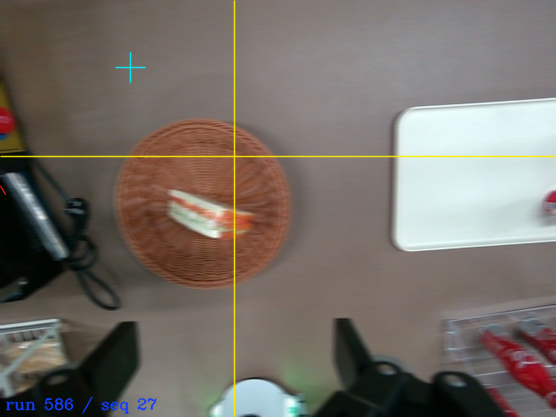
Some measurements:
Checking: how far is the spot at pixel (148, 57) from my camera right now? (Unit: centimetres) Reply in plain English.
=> It's roughly 56.0 centimeters from the lens.
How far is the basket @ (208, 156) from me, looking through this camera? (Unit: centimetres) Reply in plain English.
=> Maybe 59.0 centimeters.
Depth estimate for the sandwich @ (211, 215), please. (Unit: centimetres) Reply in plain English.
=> Approximately 51.0 centimeters.
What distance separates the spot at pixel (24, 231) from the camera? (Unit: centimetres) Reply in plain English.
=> Looks like 55.6 centimeters.
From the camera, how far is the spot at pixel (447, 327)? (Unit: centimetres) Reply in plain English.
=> The camera is 69.7 centimeters from the spot at pixel (447, 327).
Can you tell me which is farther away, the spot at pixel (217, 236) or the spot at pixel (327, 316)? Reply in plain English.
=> The spot at pixel (327, 316) sits farther back.
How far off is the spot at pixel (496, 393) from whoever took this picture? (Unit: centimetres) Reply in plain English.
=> Around 73.0 centimeters.
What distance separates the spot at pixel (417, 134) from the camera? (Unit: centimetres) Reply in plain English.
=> I'd say 59.6 centimeters.
